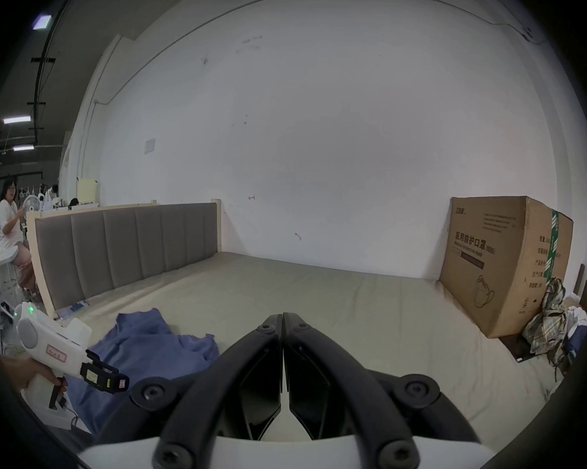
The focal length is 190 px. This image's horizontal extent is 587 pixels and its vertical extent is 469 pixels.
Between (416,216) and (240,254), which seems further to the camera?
(240,254)

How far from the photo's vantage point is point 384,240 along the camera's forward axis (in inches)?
38.60

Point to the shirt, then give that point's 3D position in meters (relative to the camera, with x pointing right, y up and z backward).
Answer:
(161, 346), at (-0.331, -0.285, -0.335)

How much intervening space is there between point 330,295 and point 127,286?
2.991ft

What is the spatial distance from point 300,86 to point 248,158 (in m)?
0.613

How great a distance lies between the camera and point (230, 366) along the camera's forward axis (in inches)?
2.19

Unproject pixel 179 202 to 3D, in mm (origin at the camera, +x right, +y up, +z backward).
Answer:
(-987, 280, -1402)

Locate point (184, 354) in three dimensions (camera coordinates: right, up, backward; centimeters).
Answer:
(-26.1, -29.1, -33.7)

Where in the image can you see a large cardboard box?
[501,261]

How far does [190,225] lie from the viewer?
3.276 feet

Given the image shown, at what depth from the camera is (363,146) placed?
3.072 ft

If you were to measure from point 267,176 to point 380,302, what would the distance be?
0.952m

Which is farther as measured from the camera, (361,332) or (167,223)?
(167,223)

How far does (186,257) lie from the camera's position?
3.207ft

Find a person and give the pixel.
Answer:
[9,227]

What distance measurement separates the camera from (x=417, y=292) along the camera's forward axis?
75.2 cm

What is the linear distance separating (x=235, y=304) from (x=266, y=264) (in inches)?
18.76

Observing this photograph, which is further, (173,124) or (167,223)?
(173,124)

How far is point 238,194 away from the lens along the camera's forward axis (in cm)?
122.3

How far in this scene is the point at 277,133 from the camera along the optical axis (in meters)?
1.073
